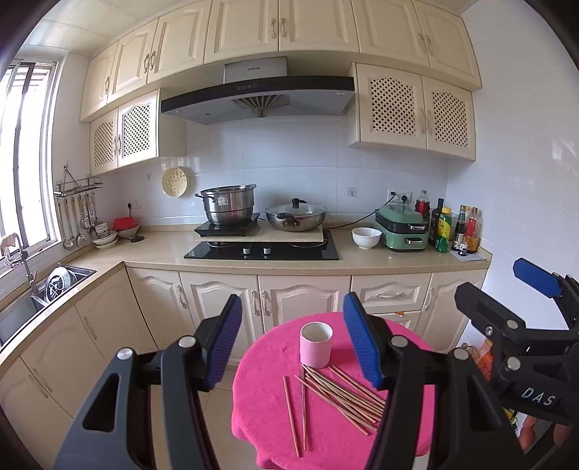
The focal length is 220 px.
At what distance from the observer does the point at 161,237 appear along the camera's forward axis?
136.0 cm

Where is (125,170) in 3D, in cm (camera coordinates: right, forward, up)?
(-136.5, 139.2, 59.2)

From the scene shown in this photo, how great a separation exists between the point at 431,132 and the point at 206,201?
1.23 meters

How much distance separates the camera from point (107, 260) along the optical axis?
3.236ft

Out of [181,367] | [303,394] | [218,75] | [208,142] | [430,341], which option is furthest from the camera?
[208,142]

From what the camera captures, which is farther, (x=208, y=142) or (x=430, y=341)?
(x=208, y=142)

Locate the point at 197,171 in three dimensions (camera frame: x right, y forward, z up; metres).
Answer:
(-0.646, 1.380, 0.483)

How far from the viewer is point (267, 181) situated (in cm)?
137.2

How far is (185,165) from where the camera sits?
1369 millimetres

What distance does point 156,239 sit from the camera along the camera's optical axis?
1330 mm

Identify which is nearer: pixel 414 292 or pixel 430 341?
pixel 414 292

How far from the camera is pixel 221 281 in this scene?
3.209 feet

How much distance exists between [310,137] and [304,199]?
15.60 inches

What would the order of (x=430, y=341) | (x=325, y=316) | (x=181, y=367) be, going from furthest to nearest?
(x=430, y=341) → (x=325, y=316) → (x=181, y=367)

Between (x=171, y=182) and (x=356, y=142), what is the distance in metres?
1.24

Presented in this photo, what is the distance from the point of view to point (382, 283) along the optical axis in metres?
0.92

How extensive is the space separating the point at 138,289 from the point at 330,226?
1.27 metres

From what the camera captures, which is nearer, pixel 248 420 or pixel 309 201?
pixel 248 420

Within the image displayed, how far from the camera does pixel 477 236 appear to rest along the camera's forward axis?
0.92 metres

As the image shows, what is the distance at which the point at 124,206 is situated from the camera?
149.1cm

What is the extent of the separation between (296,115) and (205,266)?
1.02 m

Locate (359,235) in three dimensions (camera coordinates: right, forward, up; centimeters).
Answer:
(36.1, 113.2, 3.6)

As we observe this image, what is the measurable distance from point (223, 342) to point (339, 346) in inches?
23.55
